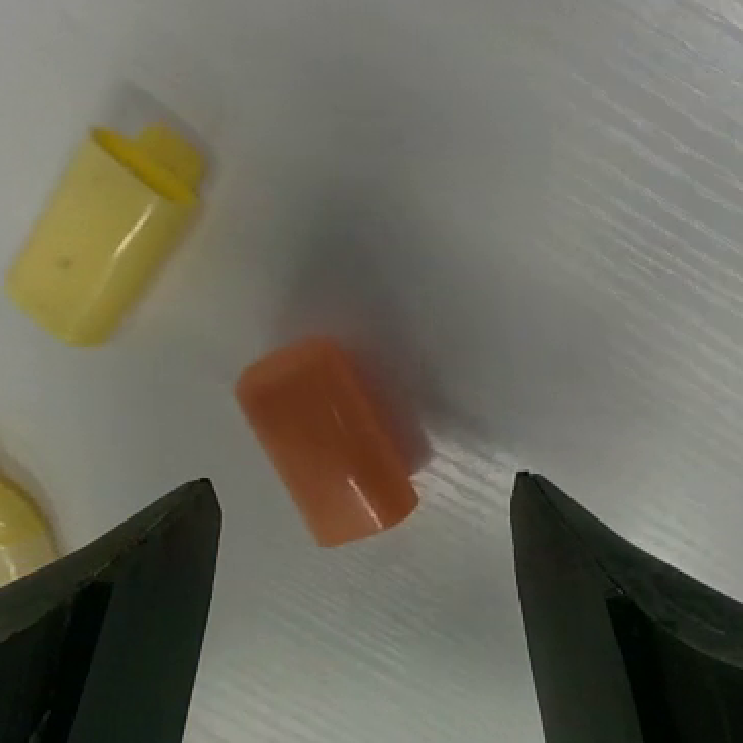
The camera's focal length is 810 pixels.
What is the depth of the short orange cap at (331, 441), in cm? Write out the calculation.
Actual span ≈ 4.1 cm
Edge pixels: (280, 350), (381, 530)
Apparent span = √((381 - 280)² + (530 - 350)²) = 206 px
Depth = focal length · actual span / apparent span = 810 · 4.1 / 206 = 16.1 cm
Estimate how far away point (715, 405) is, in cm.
15.6
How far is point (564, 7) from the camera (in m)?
0.137
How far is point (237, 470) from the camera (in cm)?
18.2
